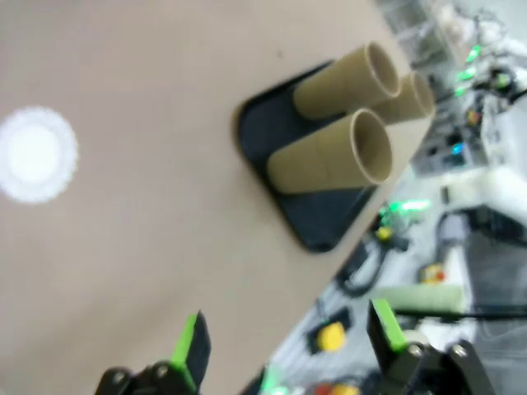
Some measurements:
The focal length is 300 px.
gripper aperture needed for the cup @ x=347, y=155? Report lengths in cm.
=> 8cm.
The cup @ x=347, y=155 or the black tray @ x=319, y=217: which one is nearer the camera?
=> The cup.
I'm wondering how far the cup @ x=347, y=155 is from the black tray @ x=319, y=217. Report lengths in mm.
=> 183mm.
